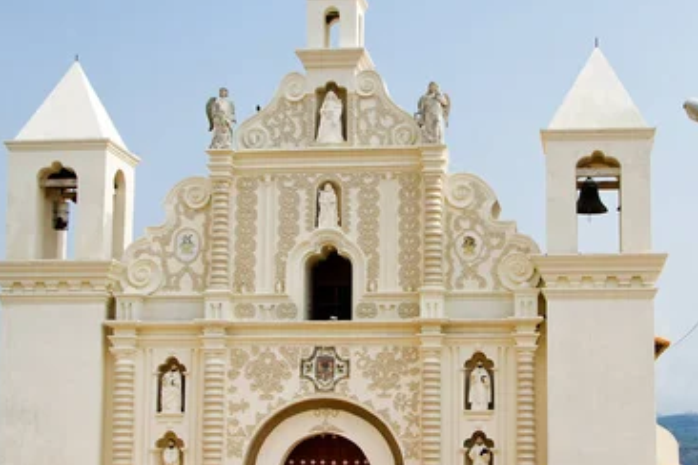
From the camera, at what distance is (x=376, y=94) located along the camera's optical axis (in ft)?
84.2

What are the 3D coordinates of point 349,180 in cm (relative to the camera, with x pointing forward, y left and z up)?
(2553, -2, 93)

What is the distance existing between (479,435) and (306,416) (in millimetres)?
3062

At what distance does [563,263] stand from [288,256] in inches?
191

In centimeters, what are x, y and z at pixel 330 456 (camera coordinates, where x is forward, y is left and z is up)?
(2514, 32, -392)

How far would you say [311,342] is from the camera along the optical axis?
985 inches

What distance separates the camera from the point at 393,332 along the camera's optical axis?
81.4 feet

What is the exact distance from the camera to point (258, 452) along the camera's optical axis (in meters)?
25.1

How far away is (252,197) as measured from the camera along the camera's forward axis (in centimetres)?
2567

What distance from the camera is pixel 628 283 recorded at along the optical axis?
2404 centimetres

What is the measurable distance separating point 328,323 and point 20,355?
5501 millimetres

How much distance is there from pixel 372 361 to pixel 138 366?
4.16 metres

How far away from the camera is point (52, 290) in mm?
25529

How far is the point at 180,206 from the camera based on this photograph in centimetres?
2609

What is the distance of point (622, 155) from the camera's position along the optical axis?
24.7m

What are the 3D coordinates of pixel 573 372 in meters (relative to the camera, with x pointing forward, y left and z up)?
(23.92, -3.75, -2.35)

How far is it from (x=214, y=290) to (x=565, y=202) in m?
6.29

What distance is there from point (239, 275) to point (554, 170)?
19.1 ft
